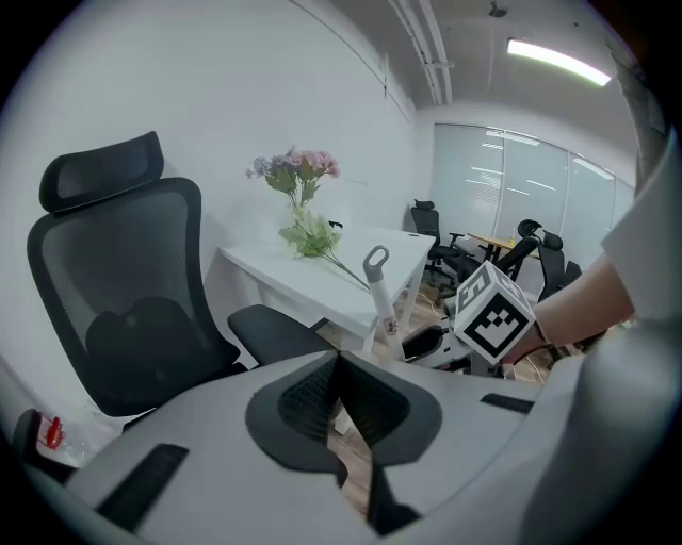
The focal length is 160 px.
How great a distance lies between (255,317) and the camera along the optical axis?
0.807 ft

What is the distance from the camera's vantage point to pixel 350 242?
59.9cm

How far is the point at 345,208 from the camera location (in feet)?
3.467

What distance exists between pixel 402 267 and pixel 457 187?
259.2cm

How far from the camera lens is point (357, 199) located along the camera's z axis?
1149 millimetres

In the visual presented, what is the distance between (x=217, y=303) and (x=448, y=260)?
189.5 centimetres

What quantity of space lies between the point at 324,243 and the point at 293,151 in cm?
33.0

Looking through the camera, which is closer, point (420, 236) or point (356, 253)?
point (356, 253)

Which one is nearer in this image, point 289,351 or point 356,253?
point 289,351

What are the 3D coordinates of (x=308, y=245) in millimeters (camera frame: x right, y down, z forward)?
(-76, -69, 395)

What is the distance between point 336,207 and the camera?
97.8cm

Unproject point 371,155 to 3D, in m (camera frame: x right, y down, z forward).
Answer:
(0.268, -0.962, 1.135)

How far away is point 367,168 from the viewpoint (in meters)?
1.136

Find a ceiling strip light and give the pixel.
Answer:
(554, 61)

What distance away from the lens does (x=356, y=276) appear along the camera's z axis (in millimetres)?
319

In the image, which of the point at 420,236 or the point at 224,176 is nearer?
the point at 224,176

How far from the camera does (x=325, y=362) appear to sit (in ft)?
0.298

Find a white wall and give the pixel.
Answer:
[212, 96]

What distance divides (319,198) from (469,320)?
0.880 m
